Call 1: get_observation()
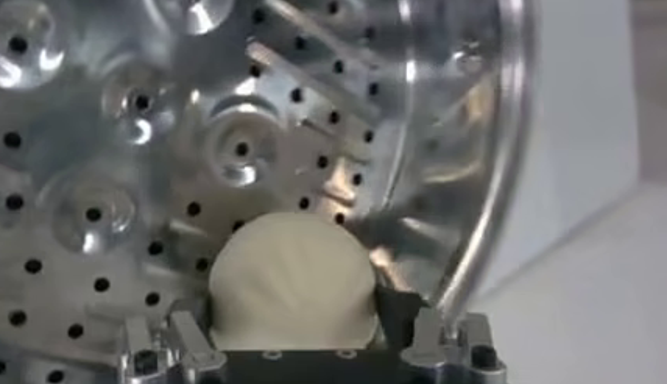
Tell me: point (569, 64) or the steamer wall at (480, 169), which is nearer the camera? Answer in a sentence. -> Between point (569, 64) and the steamer wall at (480, 169), the one that comes first in depth is the steamer wall at (480, 169).
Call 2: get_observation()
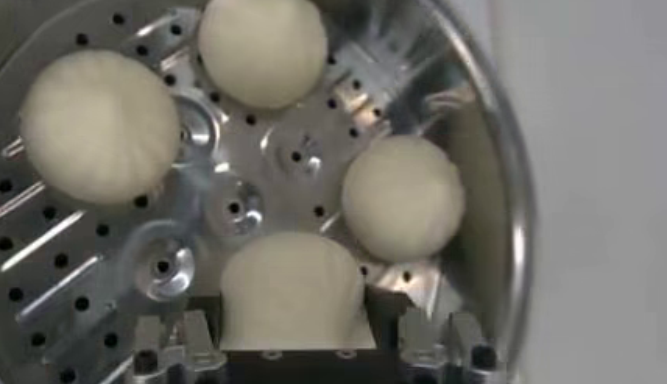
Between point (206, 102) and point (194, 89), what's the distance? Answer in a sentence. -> Measured point to point, point (206, 102) and point (194, 89) are 1 cm apart.
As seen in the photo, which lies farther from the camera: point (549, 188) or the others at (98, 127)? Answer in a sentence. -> Looking at point (549, 188) and the others at (98, 127), the one further back is point (549, 188).
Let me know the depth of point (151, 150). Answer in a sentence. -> Looking through the camera, point (151, 150) is about 23 cm away.
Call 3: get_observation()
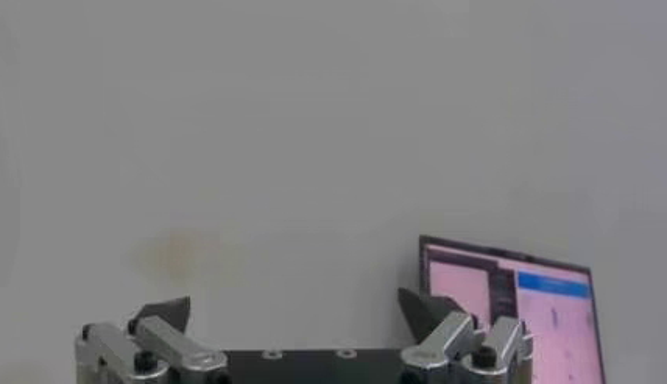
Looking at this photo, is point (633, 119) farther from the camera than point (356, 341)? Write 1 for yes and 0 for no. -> 1
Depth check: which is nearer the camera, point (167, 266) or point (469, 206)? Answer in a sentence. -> For point (167, 266) versus point (469, 206), closer to the camera is point (167, 266).
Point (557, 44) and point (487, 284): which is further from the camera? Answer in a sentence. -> Of point (557, 44) and point (487, 284), the more distant from the viewpoint is point (557, 44).
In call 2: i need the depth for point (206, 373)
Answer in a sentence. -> Measured from the camera, point (206, 373) is 15 cm away.
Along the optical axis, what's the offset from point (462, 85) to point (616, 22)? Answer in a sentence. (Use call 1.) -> With point (462, 85) set to zero depth, point (616, 22) sits at 36 cm.
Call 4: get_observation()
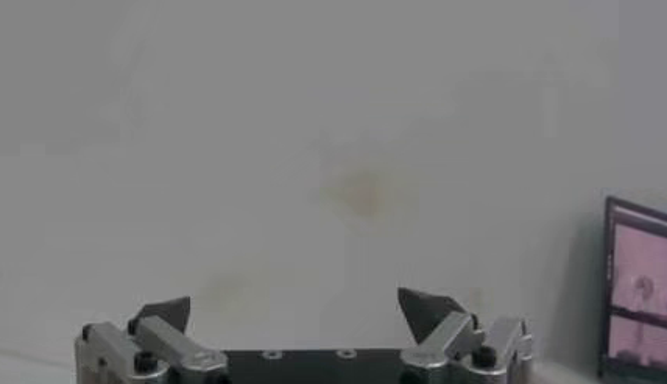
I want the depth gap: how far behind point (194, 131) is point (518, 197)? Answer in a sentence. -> The front-to-back separation from point (194, 131) back to point (518, 197) is 14 cm.
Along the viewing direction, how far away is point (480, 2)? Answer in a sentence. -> From the lens, point (480, 2) is about 79 cm away.
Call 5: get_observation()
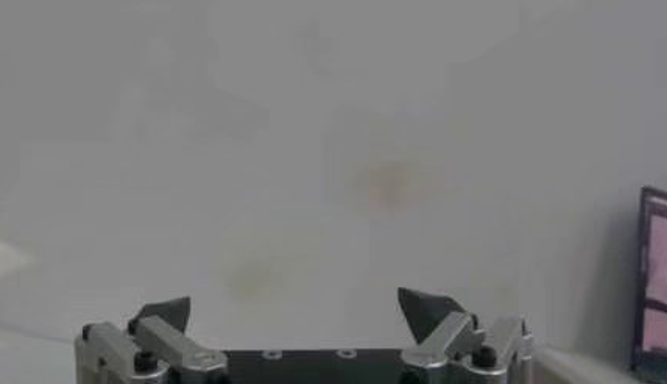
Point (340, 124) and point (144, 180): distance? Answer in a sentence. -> In the real scene, point (340, 124) and point (144, 180) are separated by 29 cm, point to point.
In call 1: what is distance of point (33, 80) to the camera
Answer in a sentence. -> Looking through the camera, point (33, 80) is about 18 cm away.
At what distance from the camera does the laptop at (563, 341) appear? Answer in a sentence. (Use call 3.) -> The laptop at (563, 341) has a depth from the camera of 89 cm.
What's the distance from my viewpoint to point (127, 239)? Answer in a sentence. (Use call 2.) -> The z-distance from the camera to point (127, 239) is 25 cm.
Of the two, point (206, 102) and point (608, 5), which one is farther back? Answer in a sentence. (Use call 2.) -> Comparing point (608, 5) and point (206, 102), the more distant object is point (608, 5).
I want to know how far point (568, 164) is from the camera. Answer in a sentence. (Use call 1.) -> The camera's distance to point (568, 164) comes out to 61 cm.
